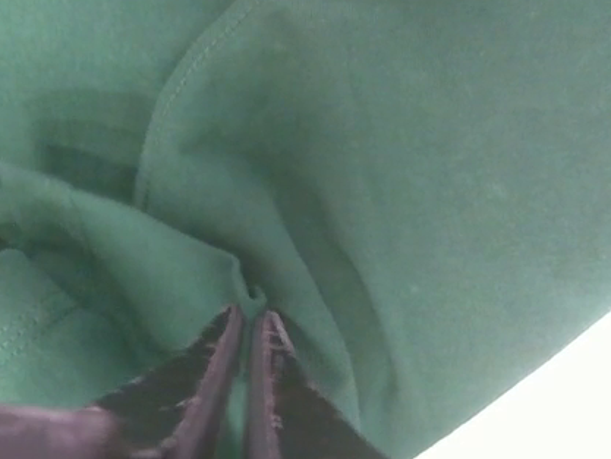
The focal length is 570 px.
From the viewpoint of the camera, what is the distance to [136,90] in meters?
0.163

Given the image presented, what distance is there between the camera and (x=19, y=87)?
0.163m

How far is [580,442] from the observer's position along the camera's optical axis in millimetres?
204

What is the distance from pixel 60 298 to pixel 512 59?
0.143m

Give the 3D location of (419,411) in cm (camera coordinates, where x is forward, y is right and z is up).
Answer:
(19.1, 3.8, -6.1)

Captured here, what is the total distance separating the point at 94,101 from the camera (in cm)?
16.5

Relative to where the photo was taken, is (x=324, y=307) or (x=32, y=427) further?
(x=324, y=307)

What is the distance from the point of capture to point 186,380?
94 mm

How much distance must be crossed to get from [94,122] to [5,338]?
6.8 centimetres

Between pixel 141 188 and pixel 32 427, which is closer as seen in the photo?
pixel 32 427

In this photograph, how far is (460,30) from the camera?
0.151 m

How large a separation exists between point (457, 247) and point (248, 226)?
0.201 ft

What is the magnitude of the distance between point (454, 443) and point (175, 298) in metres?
0.116

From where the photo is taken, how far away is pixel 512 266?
17.0 centimetres

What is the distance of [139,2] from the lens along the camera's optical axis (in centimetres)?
15.3

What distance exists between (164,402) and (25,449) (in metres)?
0.053

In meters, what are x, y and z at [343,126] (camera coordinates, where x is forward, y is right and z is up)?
(0.160, 0.010, 0.028)

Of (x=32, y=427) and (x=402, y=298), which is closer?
(x=32, y=427)

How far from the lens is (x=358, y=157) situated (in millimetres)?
163

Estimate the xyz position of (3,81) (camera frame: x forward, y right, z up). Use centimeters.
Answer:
(16.2, -8.8, 4.3)
